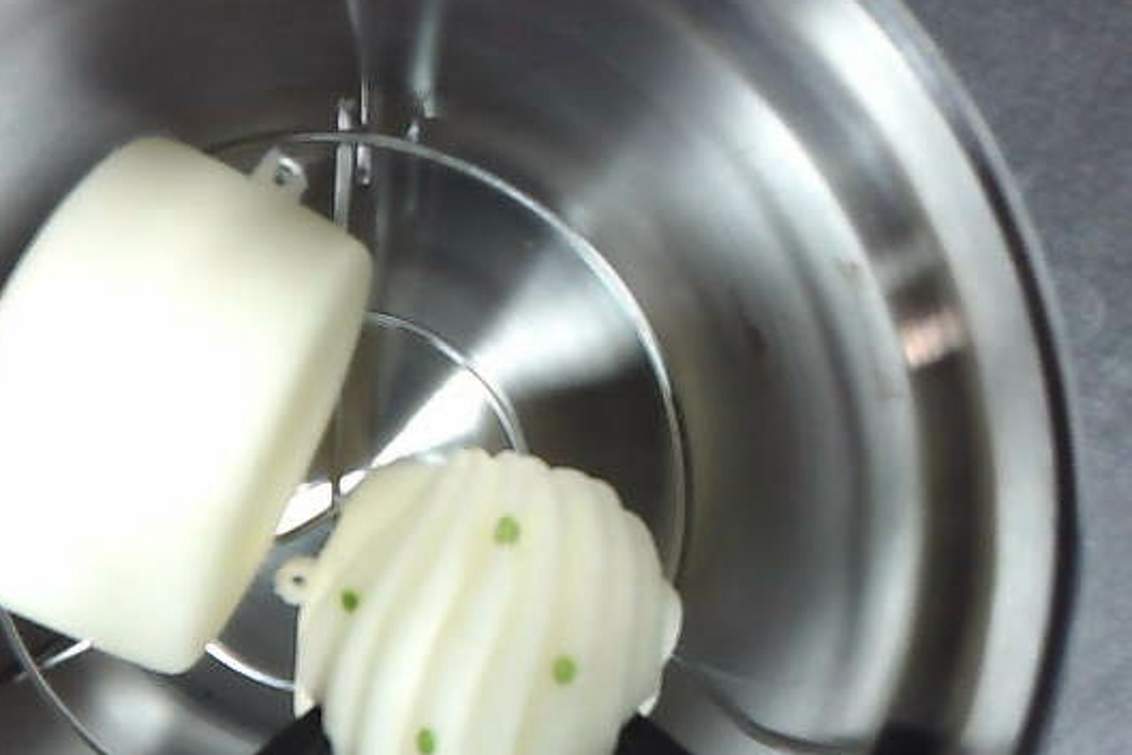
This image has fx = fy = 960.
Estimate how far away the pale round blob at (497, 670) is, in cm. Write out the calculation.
Actual size ≈ 4.5 cm
Opposite edges: (326, 725), (679, 614)
Apparent size = √((679 - 326)² + (725 - 614)²) = 370 px
Distance = focal length × actual size / apparent size = 960 × 4.5 / 370 = 11.7 cm
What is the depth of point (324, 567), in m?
0.120
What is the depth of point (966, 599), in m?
0.111
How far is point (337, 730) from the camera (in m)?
0.109
